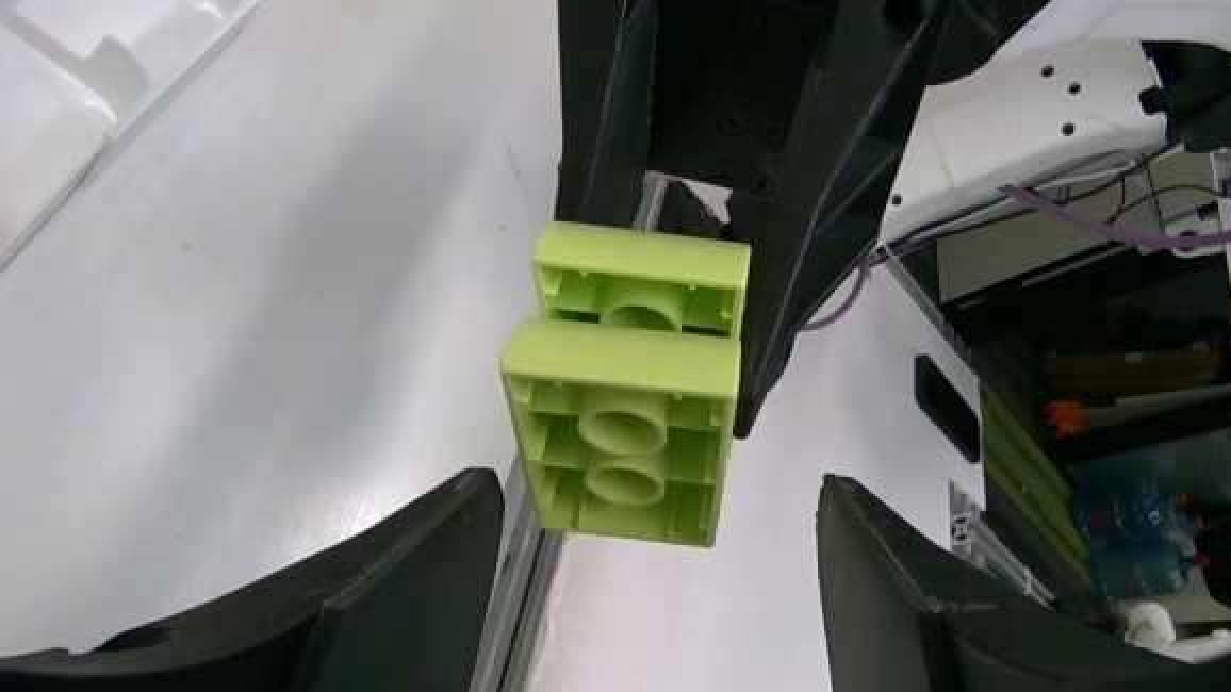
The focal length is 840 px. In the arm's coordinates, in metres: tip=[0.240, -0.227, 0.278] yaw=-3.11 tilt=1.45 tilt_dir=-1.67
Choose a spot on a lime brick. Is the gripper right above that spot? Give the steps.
Lime brick: pixel (625, 392)
Going straight down, the gripper lands at: (142, 675)
Gap right in the image ~ -0.030 m, after correcting for the viewing angle (in raw pixels, the point is right of the landing spot)
Gap up in the image ~ -0.002 m
Image right, in the arm's axes = (cos(yaw), sin(yaw)) = (cos(-3.11), sin(-3.11)) = (-1.000, -0.032)
Image up, in the arm's axes = (-sin(yaw), cos(yaw)) = (0.032, -1.000)
Move = gap right * image right + gap up * image up = -0.030 * (-1.000, -0.032) + (-0.002) * (0.032, -1.000) = (0.030, 0.003) m
Goal = tip + move = (0.240, -0.227) + (0.030, 0.003) = (0.270, -0.224) m
Distance to move = sqrt(0.030**2 + 0.003**2) = 0.030 m
Lined up (within 0.02 m)? 0.030 >= 0.02, so no
